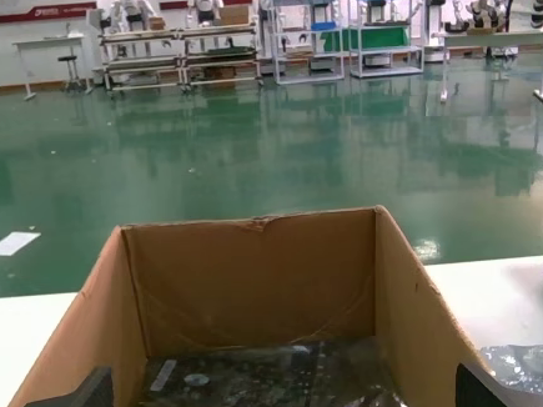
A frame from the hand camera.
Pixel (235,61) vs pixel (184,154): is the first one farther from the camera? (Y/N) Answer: Y
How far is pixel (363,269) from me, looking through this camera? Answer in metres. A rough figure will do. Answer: 0.5
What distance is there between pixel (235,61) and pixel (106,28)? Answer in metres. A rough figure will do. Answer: 1.7
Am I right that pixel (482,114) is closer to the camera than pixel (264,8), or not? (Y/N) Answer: Y
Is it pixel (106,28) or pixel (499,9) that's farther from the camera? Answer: pixel (106,28)
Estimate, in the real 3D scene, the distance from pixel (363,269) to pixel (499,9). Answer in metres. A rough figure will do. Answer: 4.7
